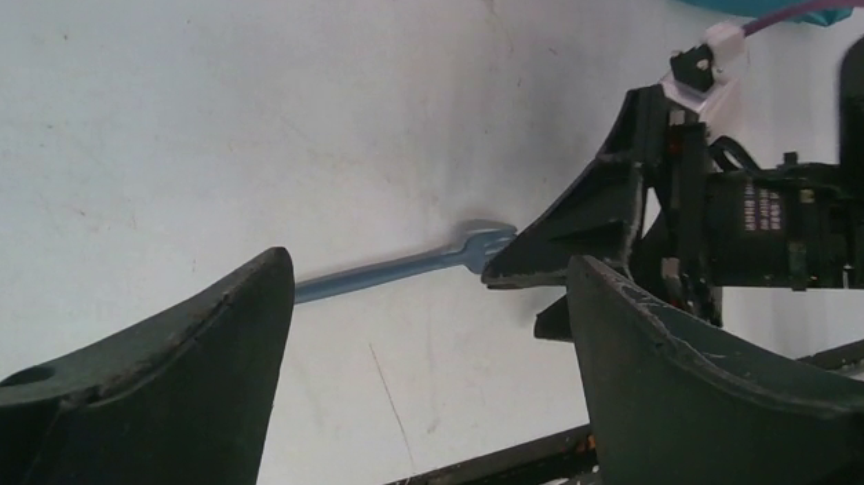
how far ahead of the gripper tips is the fork at (480, 243) along its axis
A. 4.6 inches B. 2.7 inches
=> A. 4.6 inches
What's the left-right separation from the fingertips to the fork at (480, 243)?
A. right 1.1 inches B. left 1.1 inches
=> A. right 1.1 inches
